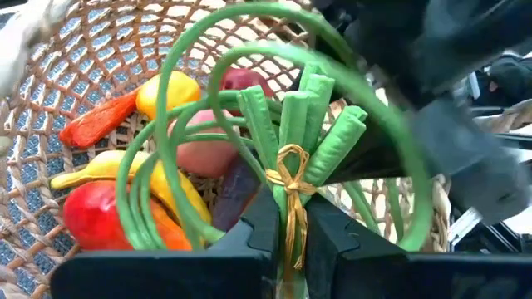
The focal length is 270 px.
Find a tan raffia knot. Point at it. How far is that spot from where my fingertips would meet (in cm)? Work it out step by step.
Where the fingertips would meet: pixel (292, 198), depth ≈ 11.0 cm
Tan raffia knot: pixel (279, 177), depth ≈ 9.4 cm
Forward = object depth − fingertip depth = 9.4 − 11.0 = -1.6 cm
Right of the fingertips ≈ -0.6 cm
Down from the fingertips ≈ -1.0 cm
Distance = √(forward² + right² + down²) = √((-1.6)² + (-0.6)² + (-1.0)²) = 2.0 cm
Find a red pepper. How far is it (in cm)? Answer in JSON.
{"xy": [86, 136], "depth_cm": 24.2}
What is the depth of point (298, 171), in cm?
9.4
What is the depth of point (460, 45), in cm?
10.8
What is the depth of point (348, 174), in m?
0.157
